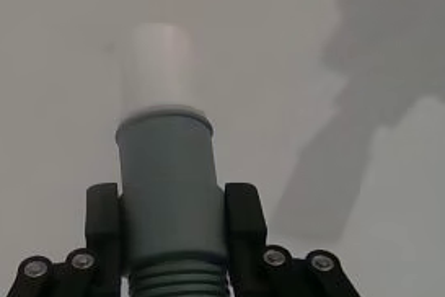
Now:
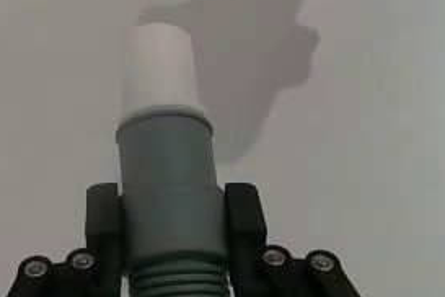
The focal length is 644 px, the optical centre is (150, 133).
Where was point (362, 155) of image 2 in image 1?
out of view
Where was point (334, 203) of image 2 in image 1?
out of view
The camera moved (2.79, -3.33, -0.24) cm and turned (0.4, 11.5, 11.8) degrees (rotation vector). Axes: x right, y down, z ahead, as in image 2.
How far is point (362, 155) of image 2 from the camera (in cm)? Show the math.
Same point in image 1: out of view, so can't triangulate
Depth by eye: about 32.0 cm
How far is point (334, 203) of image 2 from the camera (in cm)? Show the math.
Same point in image 1: out of view, so can't triangulate
Depth by eye: about 31.1 cm
